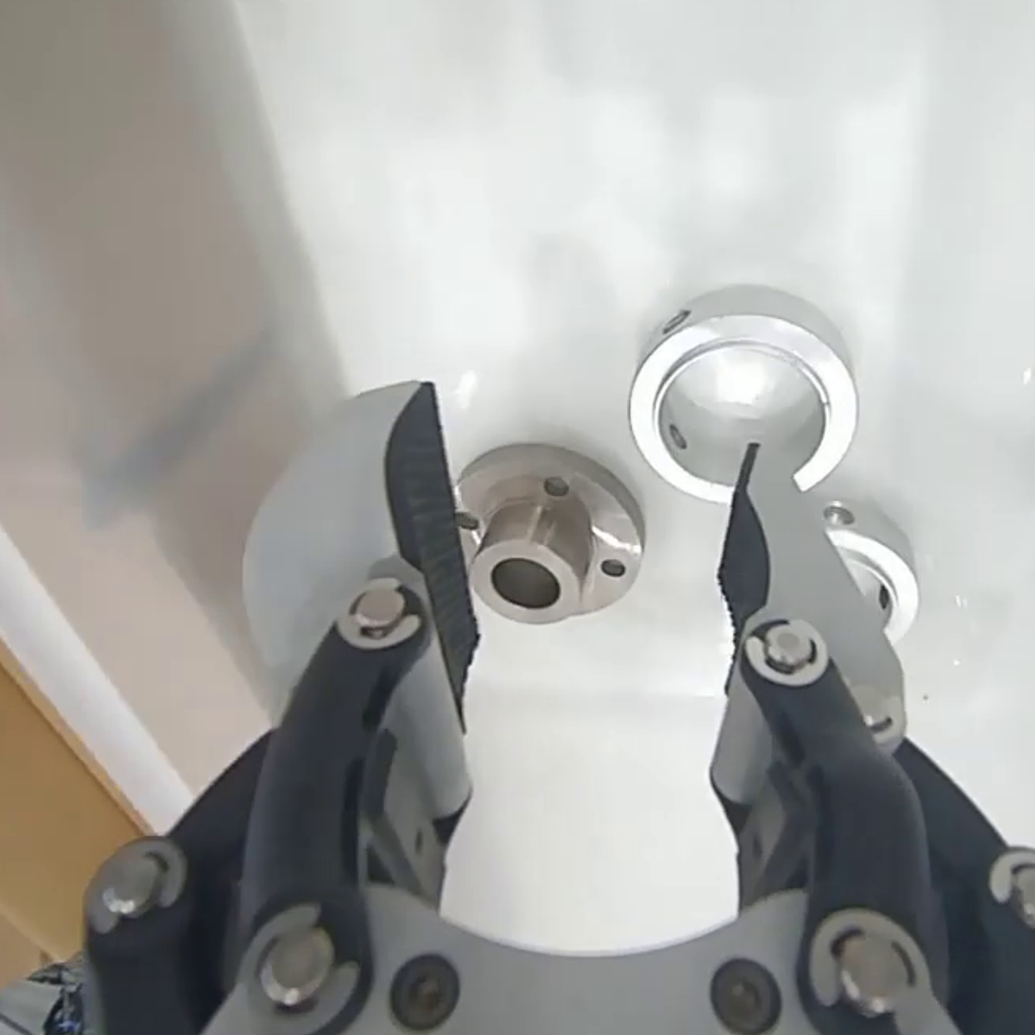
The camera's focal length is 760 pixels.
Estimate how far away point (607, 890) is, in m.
0.327
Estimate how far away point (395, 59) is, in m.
0.148
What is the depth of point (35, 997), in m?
3.261
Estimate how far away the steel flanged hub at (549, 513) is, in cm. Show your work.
Real size: about 4.6 cm
Edges: (539, 443), (566, 618)
Size in pixels = sqrt((566 - 539)^2 + (618 - 443)^2) = 177 px
Distance from the camera = focal length * real size / size in pixels = 760 * 4.6 / 177 = 19.8 cm
